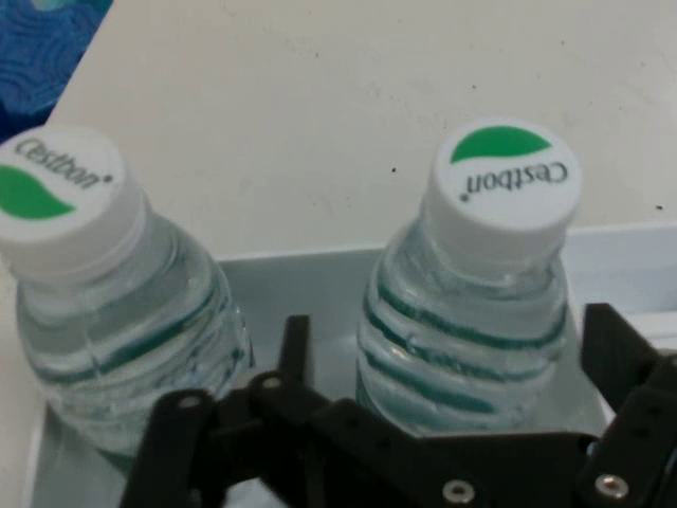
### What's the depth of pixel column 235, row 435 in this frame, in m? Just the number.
0.130

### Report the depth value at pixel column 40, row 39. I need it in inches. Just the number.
19.6

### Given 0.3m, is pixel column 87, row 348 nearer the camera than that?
yes

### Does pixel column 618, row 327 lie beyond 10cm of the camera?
yes

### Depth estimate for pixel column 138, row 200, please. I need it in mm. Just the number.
141

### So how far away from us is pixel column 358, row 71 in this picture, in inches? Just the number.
17.4

